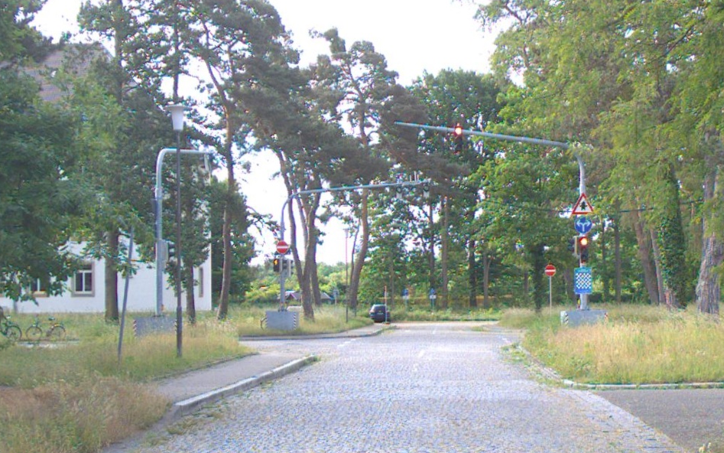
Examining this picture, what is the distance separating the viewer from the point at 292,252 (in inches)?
2500

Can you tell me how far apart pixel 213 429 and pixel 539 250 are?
2280 inches

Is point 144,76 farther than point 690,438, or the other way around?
point 144,76

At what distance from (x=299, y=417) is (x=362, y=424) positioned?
166 centimetres

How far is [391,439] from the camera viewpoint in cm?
1353

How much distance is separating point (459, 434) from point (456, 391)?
21.7 ft

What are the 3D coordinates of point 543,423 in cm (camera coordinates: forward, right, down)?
(1551, 230, 238)

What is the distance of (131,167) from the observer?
56.1 m

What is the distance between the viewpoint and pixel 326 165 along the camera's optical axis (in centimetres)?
6384

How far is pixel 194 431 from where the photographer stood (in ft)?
50.7

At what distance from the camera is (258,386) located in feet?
79.9

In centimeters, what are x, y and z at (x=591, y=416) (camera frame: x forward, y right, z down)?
(1676, 317, 249)

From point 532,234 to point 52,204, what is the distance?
5531 cm

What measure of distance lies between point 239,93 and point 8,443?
48.3 meters

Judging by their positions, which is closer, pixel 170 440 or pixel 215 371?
pixel 170 440

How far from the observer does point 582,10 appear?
1179 cm

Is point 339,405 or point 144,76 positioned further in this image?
point 144,76

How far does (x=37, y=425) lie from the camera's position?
13.3 meters

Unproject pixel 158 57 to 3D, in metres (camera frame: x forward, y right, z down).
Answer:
(57.58, -9.16, -7.30)

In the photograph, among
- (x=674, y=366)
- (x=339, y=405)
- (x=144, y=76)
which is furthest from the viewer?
(x=144, y=76)

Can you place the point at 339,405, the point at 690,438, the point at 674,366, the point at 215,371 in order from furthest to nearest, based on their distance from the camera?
the point at 215,371
the point at 674,366
the point at 339,405
the point at 690,438

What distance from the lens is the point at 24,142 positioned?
15.8 meters

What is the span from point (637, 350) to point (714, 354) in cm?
264
